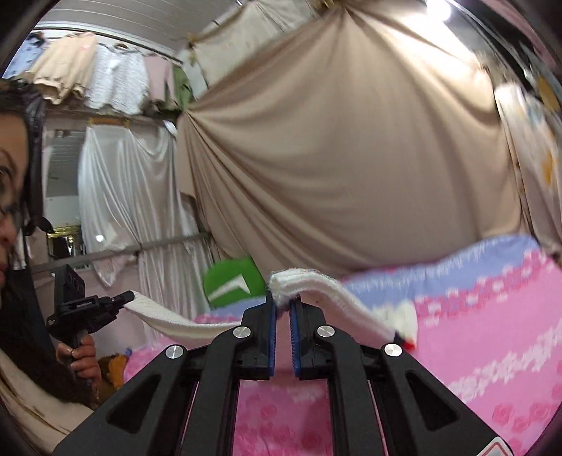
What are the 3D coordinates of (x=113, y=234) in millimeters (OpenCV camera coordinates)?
(-706, 8, 695)

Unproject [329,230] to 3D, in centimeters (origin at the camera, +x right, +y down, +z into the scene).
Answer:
(15.9, -0.9, 76.8)

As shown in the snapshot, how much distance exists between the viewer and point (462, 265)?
478mm

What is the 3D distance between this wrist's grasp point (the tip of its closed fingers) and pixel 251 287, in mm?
944

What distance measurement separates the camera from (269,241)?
37.40 inches

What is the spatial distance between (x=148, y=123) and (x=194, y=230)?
69.9 cm

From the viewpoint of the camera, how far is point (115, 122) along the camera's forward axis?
2.482ft

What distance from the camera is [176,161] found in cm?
105.9

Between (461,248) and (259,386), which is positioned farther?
(461,248)

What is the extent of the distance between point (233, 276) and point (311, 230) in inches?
19.19

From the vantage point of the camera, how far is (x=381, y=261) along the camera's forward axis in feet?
2.33

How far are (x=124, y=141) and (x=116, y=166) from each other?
16.1 cm

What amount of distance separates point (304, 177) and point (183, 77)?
1345 mm

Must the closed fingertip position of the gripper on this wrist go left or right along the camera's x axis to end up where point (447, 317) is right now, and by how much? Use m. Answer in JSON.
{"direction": "right", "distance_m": 0.350}

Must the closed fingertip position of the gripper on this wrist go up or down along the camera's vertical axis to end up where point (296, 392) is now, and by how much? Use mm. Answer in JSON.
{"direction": "down", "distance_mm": 260}

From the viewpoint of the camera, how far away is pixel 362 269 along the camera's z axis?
0.78m

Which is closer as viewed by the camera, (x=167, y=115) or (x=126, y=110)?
(x=126, y=110)

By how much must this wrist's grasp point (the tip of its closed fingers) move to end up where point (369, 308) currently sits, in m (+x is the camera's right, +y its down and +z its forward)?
(0.239, 0.177, 0.429)

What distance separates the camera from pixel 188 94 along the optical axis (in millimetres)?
1185

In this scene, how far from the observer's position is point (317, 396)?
29.7cm

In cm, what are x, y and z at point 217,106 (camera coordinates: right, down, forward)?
(-33.5, -62.7, 91.5)

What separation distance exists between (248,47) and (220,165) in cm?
66.7

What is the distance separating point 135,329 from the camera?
0.70 m

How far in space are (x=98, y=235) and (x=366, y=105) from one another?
43.44 inches

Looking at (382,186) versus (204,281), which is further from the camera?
(204,281)

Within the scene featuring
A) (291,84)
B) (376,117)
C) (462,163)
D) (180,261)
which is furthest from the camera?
(180,261)

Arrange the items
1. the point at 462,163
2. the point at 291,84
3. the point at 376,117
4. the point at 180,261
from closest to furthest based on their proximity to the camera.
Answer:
the point at 462,163
the point at 376,117
the point at 291,84
the point at 180,261
